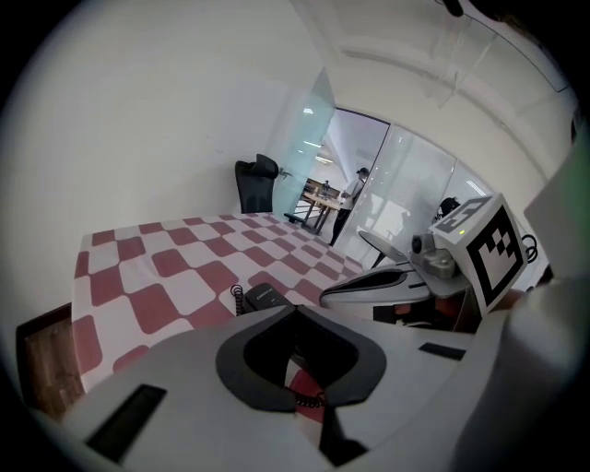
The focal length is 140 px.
whats closer to the camera point <206, 181> or point <187, 233>
Answer:
Point <187, 233>
What's the additional depth of point <354, 226> compared with point <186, 221>?
Answer:
169.8 cm
Could you tell me how far apart point <187, 233> and point <348, 219> really are?
Answer:
211.0 cm
what is distance of point <348, 219> to the camera
Answer:
209.9 cm
Guess how far point <310, 211> is from the lens.
Answer:
325.7 cm
What's the as-the-crow-flies distance from point <186, 221> to point <310, 211>?
Answer:
301.1 cm
